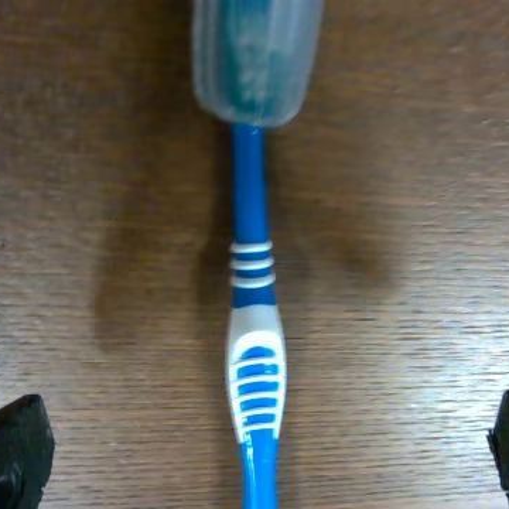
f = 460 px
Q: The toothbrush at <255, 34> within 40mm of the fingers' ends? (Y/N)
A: N
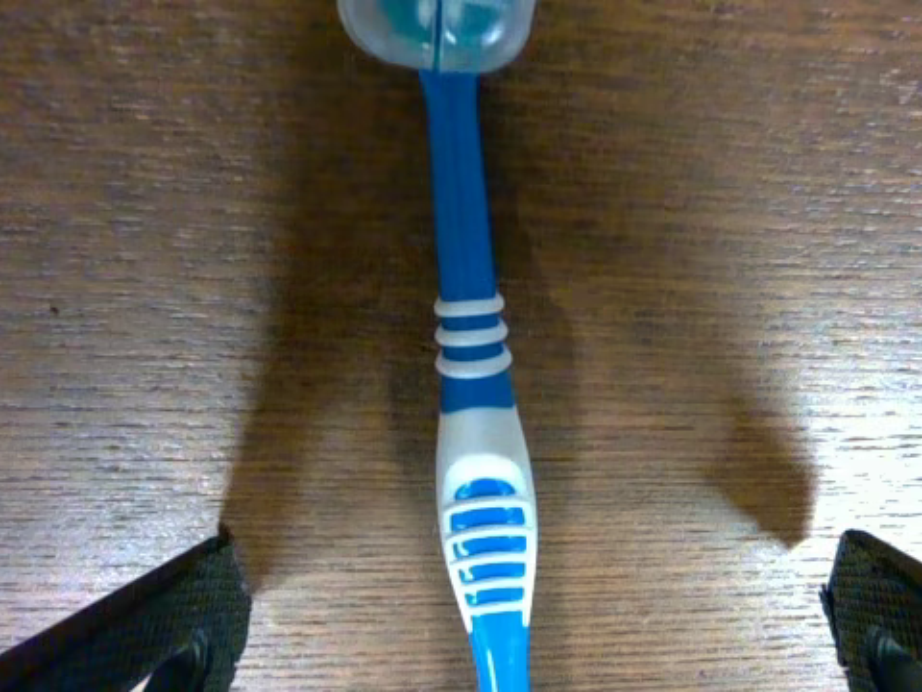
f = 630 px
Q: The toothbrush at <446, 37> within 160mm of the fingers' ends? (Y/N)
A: Y
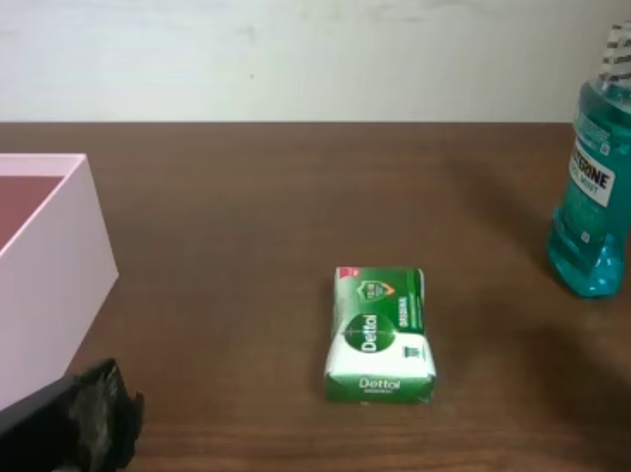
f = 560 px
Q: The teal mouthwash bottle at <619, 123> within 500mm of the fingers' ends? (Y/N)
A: Y
